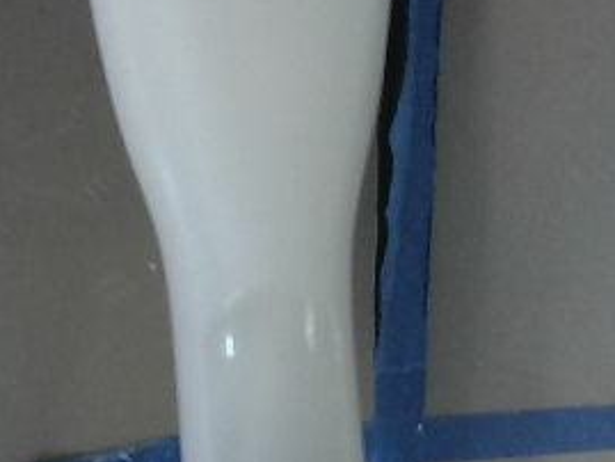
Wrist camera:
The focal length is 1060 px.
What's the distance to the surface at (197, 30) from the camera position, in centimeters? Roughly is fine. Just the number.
13
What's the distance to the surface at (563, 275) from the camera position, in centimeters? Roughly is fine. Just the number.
20
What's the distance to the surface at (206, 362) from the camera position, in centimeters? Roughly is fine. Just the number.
13
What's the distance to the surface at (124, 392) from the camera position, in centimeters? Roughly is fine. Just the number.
19
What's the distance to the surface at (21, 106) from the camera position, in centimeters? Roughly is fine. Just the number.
17
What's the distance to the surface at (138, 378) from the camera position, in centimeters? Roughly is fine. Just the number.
19
